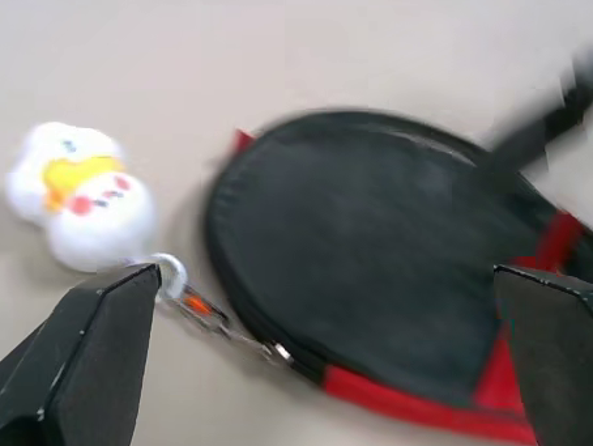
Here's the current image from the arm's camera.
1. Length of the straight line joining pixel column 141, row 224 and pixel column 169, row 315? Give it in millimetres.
39 millimetres.
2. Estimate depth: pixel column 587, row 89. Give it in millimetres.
222 millimetres.
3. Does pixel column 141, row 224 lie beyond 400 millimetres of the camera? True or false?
False.
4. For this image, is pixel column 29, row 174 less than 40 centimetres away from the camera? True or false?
True.
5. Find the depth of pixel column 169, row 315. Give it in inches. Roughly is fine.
8 inches.
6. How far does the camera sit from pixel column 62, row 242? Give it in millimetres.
199 millimetres.
